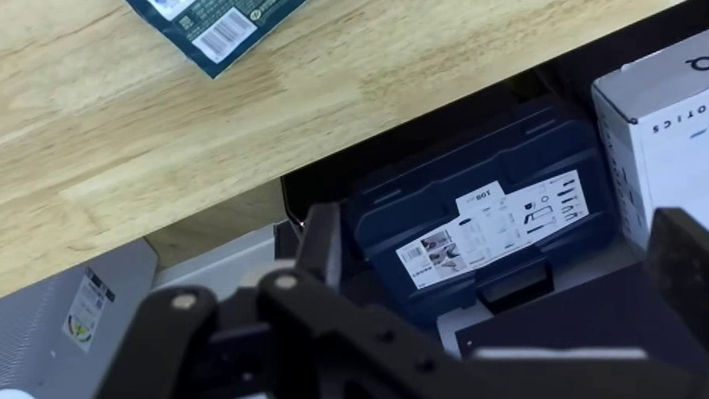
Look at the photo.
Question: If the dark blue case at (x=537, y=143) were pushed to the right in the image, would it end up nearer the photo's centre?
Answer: no

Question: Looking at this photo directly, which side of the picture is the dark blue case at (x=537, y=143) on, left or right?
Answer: right

